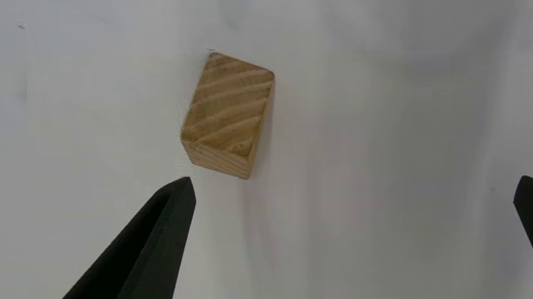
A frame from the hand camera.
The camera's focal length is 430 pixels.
Query: How far off is the triangular block from whoever took this picture? I need it in m. Tell me briefly.
Result: I'd say 0.155 m.
Query: How broad is the triangular block? I need it in m. Tell me briefly.
Result: The triangular block: about 0.027 m.
Query: Estimate the physical length of the triangular block from the picture. I need it in m. Tell me briefly.
Result: Estimated 0.045 m.
